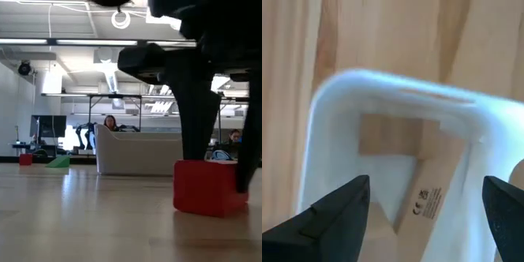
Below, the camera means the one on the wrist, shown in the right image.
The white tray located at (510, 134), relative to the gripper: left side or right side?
right
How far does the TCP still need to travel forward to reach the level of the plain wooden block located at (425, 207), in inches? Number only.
3.5
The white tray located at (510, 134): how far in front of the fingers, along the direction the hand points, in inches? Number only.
4.7
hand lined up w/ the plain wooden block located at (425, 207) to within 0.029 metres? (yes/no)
No.
